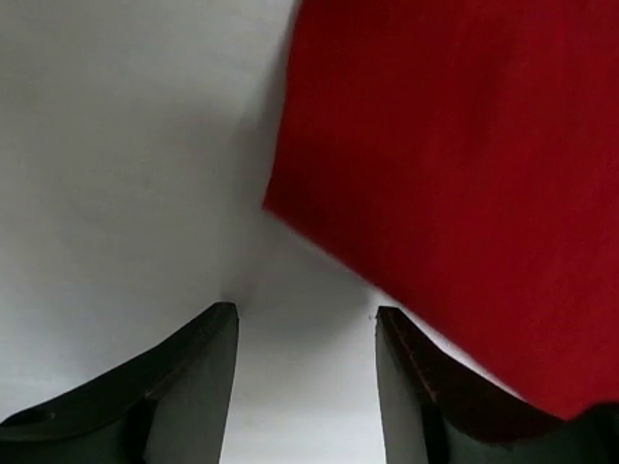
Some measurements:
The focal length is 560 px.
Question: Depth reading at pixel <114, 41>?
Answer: 10.4 centimeters

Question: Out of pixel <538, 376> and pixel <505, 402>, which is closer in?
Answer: pixel <505, 402>

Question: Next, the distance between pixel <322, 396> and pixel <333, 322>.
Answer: 3.3 centimeters

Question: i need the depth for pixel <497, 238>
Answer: 15.3 centimeters

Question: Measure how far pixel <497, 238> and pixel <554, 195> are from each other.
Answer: 1.8 centimeters

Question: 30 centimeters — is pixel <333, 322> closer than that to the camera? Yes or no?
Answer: yes

